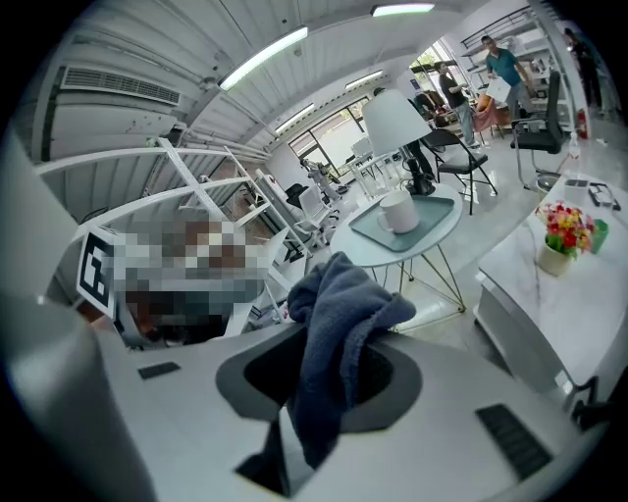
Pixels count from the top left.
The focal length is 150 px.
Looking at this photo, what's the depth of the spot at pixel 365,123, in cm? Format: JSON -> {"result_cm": 39.0}
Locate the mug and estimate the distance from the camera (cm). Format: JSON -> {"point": [397, 211], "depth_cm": 32.8}
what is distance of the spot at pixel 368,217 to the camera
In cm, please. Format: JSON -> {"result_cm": 57.5}
